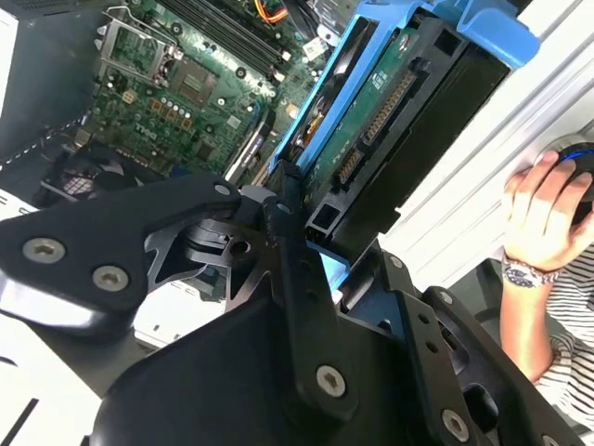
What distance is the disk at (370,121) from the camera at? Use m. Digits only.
0.11
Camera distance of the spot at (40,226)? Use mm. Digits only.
69
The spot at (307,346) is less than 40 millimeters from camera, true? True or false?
false
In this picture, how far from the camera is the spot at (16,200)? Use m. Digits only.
0.31
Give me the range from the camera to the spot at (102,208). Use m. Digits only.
0.08
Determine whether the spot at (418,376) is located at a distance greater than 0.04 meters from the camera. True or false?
true
